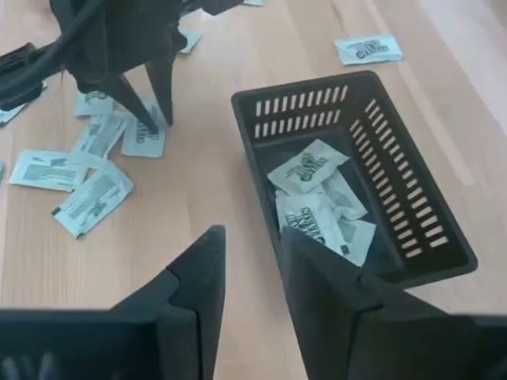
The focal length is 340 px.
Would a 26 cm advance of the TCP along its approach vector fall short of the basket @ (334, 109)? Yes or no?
No
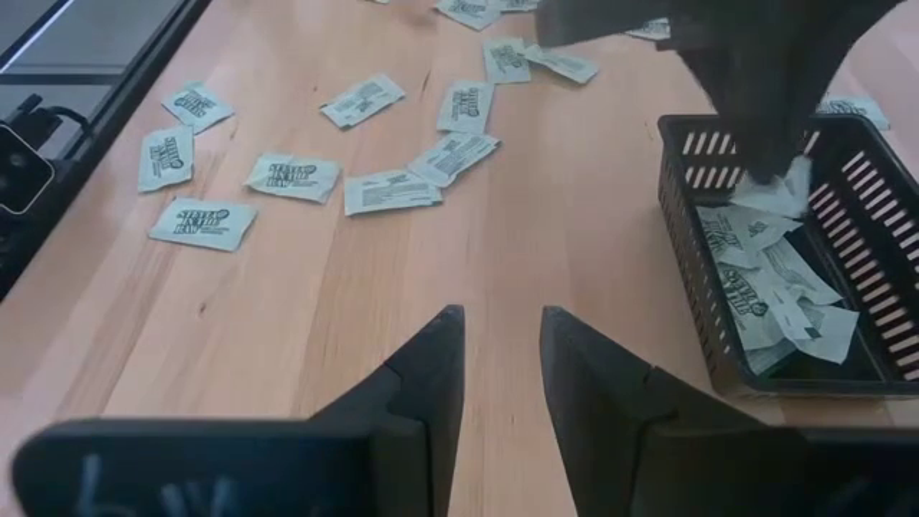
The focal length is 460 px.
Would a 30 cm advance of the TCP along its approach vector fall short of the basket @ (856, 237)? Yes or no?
No
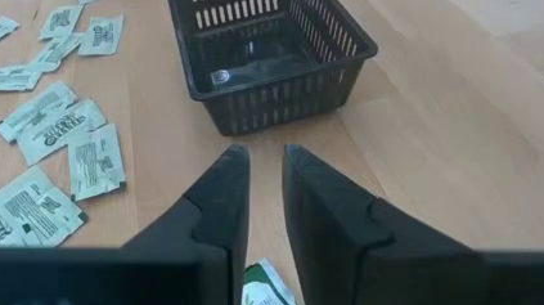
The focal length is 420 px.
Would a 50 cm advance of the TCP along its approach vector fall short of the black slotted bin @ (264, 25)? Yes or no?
No
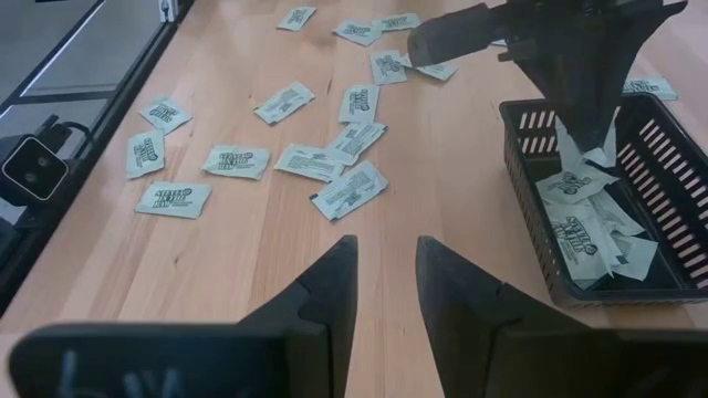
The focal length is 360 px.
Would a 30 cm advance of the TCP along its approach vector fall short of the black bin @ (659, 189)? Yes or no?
No
